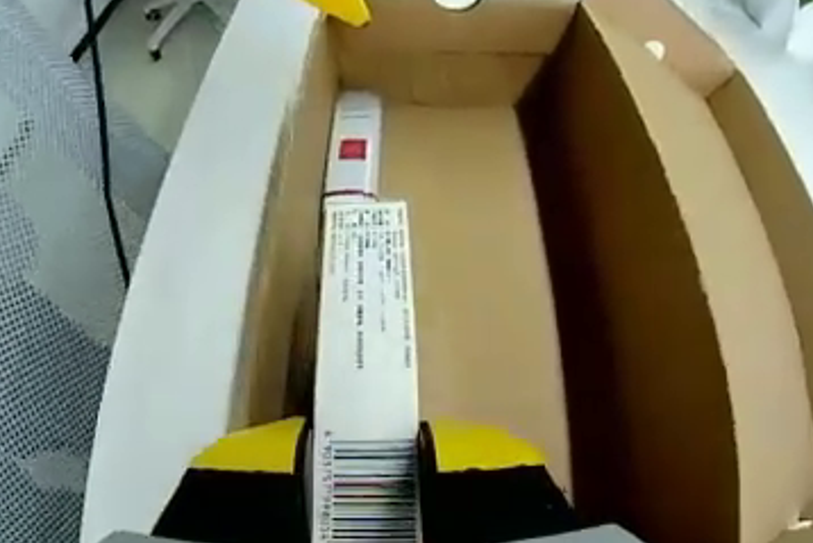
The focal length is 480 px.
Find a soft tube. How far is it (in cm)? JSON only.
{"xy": [369, 357], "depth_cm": 12.3}
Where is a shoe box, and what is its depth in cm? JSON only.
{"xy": [668, 244], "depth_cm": 16.2}
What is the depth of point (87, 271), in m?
0.251
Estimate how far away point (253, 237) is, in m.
0.266
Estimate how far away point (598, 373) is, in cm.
20.0
